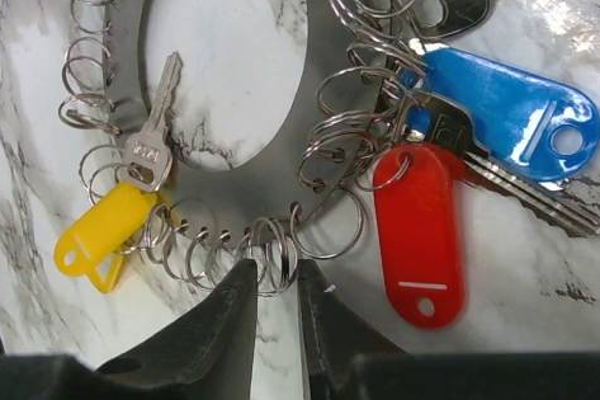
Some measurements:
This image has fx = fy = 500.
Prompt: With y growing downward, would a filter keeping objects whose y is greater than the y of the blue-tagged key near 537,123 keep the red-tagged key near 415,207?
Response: yes

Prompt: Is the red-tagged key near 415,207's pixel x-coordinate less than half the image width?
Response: no

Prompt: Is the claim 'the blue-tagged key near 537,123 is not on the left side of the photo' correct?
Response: yes

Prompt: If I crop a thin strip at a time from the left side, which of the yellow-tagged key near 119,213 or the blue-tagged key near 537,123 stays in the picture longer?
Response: the blue-tagged key

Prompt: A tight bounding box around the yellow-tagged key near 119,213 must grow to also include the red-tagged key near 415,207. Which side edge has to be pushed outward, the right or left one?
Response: right

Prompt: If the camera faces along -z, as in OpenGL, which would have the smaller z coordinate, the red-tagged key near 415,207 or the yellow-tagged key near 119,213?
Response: the yellow-tagged key

